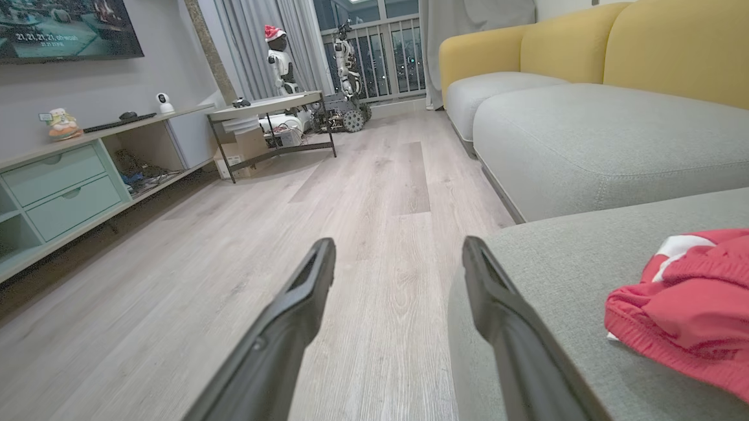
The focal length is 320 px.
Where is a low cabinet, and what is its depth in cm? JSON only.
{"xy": [60, 182], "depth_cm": 128.5}
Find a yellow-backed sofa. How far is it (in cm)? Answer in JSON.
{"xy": [630, 47], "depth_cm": 125.5}
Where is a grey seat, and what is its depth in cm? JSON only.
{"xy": [565, 266], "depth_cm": 34.1}
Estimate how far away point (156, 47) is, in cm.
223.8
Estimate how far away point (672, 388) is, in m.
0.206
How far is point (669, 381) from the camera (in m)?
0.210
